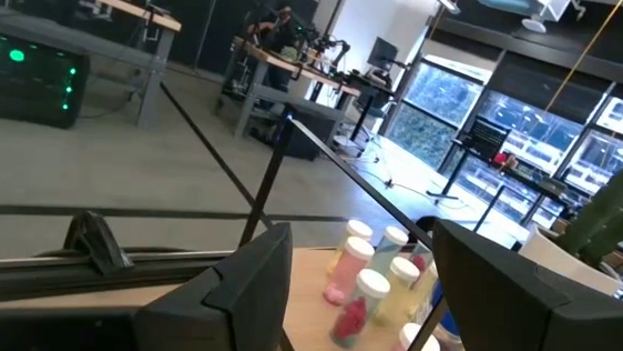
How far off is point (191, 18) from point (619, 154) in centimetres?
499.5

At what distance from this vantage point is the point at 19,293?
0.886ft

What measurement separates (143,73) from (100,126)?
0.858 meters

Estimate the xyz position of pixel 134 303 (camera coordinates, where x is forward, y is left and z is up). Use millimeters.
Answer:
(305, 147, -107)

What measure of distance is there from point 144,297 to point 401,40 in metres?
5.282

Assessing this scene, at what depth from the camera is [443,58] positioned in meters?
4.962

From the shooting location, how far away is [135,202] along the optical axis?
1925 millimetres

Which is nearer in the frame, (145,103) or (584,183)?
(145,103)

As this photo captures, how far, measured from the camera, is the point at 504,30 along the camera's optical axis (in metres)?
4.507

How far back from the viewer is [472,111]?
4.649 metres

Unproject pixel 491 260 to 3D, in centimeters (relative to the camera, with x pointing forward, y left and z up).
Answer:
(7.5, -3.9, -1.8)

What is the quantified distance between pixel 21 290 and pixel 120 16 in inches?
111.85

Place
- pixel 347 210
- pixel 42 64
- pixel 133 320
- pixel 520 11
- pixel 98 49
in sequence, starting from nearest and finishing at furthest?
pixel 133 320
pixel 42 64
pixel 98 49
pixel 347 210
pixel 520 11

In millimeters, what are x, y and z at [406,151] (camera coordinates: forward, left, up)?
(5157, -1384, 346)

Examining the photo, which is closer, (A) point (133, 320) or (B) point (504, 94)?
(A) point (133, 320)

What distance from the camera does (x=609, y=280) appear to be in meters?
0.475

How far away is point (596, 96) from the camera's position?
3852 mm

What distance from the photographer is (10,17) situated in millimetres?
2286

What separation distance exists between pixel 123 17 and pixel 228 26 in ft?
6.301

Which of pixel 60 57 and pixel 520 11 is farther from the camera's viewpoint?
pixel 520 11

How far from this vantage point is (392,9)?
469.8cm

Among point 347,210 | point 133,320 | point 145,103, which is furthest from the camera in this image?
point 347,210

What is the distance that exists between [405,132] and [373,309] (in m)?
5.151
